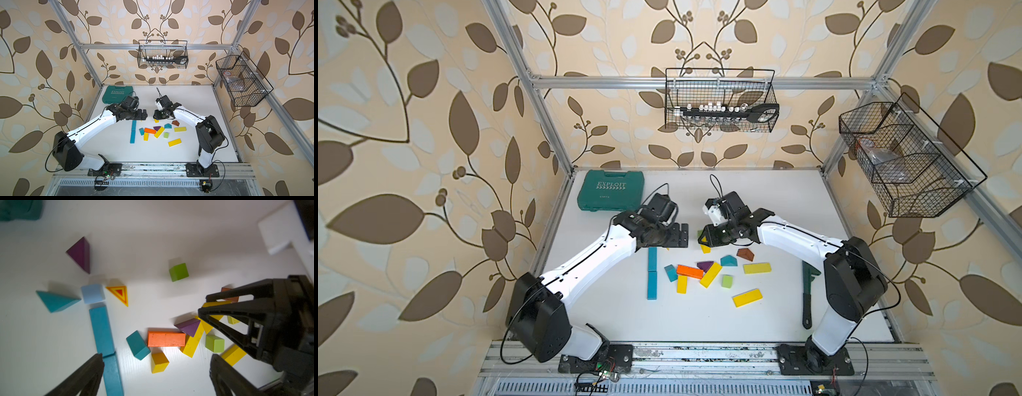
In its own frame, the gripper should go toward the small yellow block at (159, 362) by 0.6 cm to the right and 11.9 cm down.
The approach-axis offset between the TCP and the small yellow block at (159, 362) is 7.8 cm.
